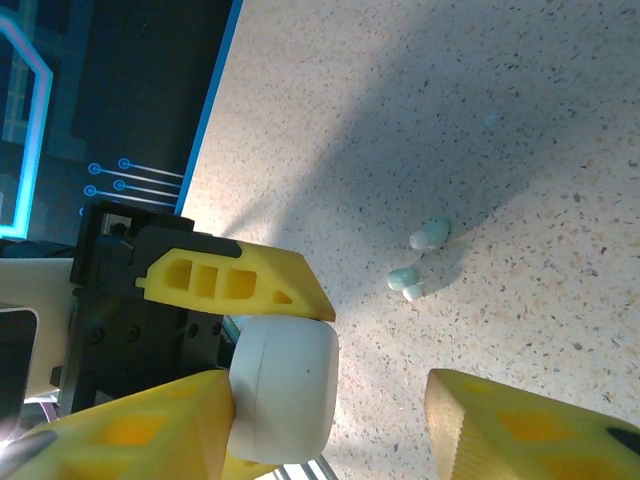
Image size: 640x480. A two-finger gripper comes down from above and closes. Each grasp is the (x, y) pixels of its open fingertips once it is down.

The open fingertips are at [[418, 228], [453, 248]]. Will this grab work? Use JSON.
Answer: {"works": true}

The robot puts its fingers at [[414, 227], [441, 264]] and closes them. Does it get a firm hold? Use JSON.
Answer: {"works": true}

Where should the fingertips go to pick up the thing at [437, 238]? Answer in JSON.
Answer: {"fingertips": [[418, 223], [456, 248]]}

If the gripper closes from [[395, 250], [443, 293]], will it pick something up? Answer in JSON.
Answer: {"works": false, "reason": "slips"}

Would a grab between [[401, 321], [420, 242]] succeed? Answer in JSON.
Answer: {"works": false, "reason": "blocked"}

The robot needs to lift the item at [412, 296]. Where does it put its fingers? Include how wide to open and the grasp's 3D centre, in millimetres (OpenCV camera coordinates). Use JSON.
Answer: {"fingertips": [[386, 258], [439, 308]], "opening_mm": 56, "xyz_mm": [61, 26, 267]}

